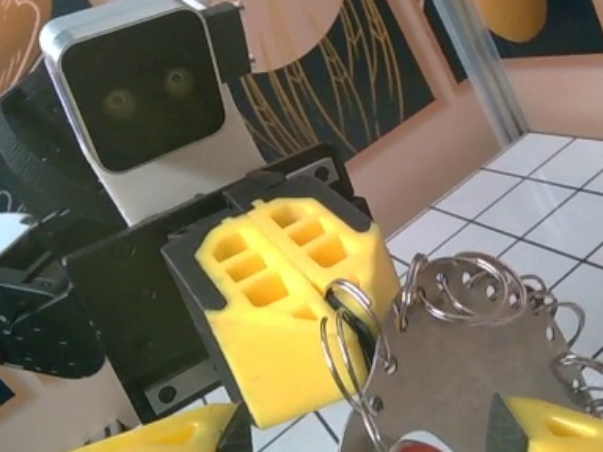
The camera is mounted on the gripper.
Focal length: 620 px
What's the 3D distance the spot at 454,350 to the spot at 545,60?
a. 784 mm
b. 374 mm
a
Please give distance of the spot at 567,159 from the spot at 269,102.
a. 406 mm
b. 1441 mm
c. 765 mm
a
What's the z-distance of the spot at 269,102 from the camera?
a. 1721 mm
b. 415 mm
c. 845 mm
c
